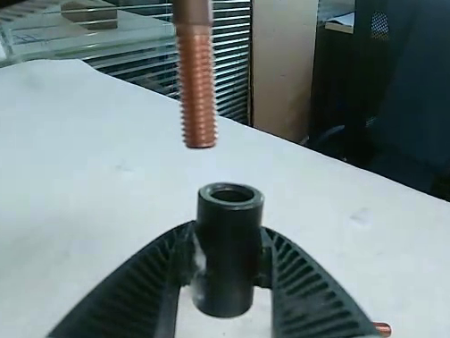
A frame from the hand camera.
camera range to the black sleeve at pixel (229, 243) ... 11.5 cm
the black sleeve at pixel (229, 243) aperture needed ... 2.0 cm
